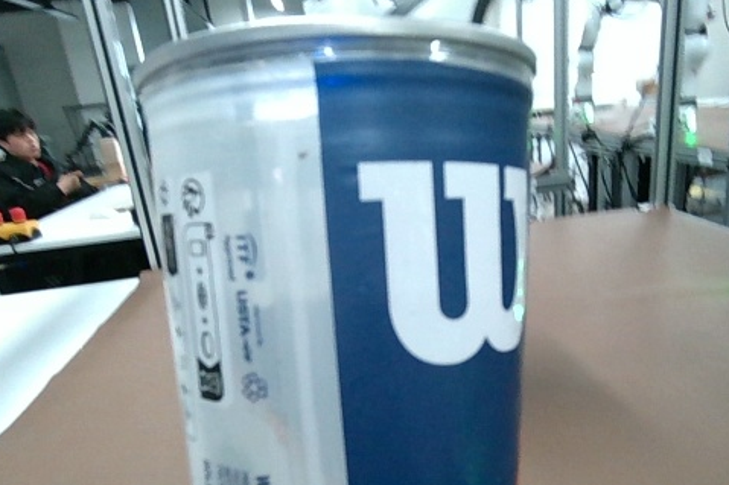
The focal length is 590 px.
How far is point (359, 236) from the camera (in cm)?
8.6
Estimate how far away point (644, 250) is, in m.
1.081
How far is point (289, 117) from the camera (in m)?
0.083
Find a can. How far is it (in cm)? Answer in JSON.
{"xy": [340, 161], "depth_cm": 8.4}
